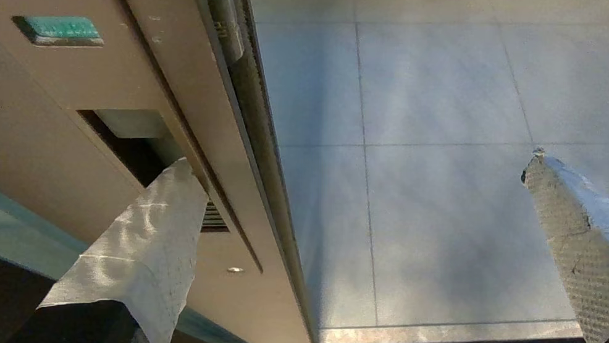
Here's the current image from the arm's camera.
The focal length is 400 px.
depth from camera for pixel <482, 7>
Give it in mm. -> I'd estimate 1639 mm.
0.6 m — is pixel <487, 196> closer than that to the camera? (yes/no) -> no
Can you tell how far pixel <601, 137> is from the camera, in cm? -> Pixel <601, 137> sits about 131.3 cm away.
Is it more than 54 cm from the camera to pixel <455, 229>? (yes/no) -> yes
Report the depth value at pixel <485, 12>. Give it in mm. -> Depth: 1623 mm.
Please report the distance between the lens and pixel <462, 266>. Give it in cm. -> Close to 115.7 cm.
